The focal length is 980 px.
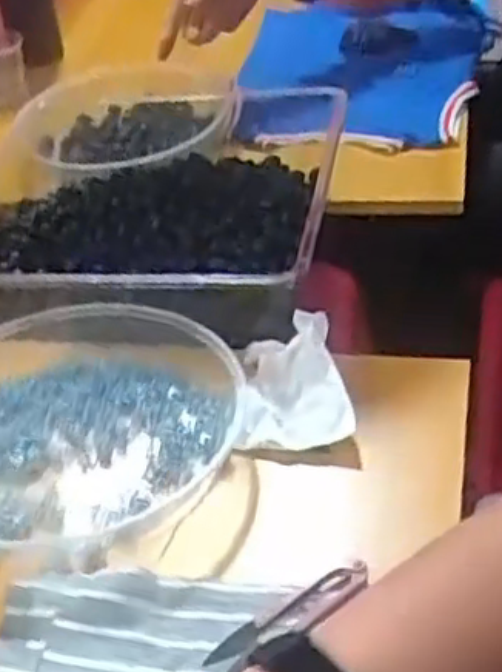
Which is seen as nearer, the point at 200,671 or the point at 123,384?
the point at 200,671

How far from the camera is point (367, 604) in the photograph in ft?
1.28

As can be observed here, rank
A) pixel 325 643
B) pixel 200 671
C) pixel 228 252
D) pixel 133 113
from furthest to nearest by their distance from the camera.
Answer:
pixel 133 113
pixel 228 252
pixel 200 671
pixel 325 643

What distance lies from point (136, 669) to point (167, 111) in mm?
687

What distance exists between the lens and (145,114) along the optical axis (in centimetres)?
107.5

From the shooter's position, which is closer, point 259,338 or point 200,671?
point 200,671

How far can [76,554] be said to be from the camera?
21.80 inches

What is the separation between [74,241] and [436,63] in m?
0.56

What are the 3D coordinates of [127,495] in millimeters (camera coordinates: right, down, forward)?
(-77, 100, 604)

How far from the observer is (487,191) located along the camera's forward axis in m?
1.20

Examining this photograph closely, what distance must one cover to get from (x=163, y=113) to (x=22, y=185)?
19.0 cm

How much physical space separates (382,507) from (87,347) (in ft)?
0.82

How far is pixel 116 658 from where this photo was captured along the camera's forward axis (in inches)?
19.91

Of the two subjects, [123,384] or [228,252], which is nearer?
[123,384]

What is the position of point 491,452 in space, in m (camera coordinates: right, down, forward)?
(0.297, 0.145, 1.233)

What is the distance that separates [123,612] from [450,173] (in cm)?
66.8

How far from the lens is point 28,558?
54.3 cm

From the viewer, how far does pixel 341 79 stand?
1.22 meters

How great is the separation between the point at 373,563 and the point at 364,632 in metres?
0.38

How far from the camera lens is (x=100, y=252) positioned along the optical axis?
777mm

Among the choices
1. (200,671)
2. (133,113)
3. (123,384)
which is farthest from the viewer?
(133,113)

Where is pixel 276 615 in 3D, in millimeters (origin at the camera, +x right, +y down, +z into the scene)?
(14, 151, 521)

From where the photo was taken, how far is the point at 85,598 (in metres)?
0.53
